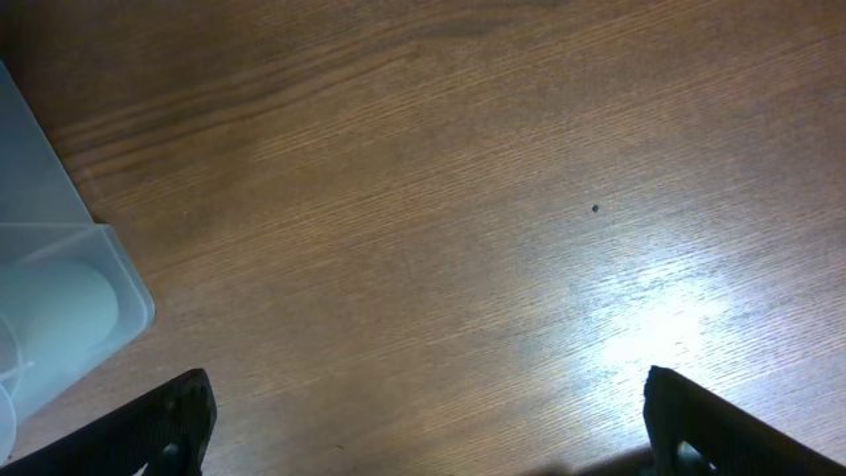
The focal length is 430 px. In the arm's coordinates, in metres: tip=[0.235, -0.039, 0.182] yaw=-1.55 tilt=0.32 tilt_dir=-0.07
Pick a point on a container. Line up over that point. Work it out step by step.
Container: pixel (74, 296)
Where the gripper would land: (411, 258)
Offset right in the picture ≈ -0.216 m
Offset up in the picture ≈ -0.025 m
Picture right, in the arm's axes = (cos(yaw), sin(yaw)) = (cos(-1.55), sin(-1.55)) = (0.021, -1.000)
Picture up, in the arm's axes = (-sin(yaw), cos(yaw)) = (1.000, 0.021)
Move = offset right × picture right + offset up × picture up = -0.216 × (0.021, -1.000) + (-0.025) × (1.000, 0.021) = (-0.030, 0.215) m
Goal = tip + move = (0.235, -0.039) + (-0.030, 0.215) = (0.205, 0.176) m
Distance to move = √((-0.030)² + 0.215²) = 0.217 m
Lined up before the move (within 0.02 m)? 0.217 ≥ 0.02, so no
